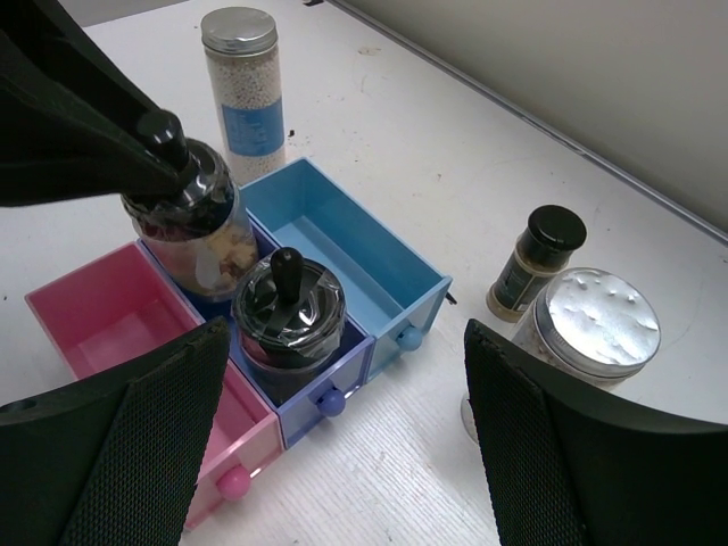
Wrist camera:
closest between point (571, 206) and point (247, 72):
Point (247, 72).
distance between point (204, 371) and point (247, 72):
30.1 centimetres.
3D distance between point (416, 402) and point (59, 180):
26.2 centimetres.
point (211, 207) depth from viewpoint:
24.2 centimetres.
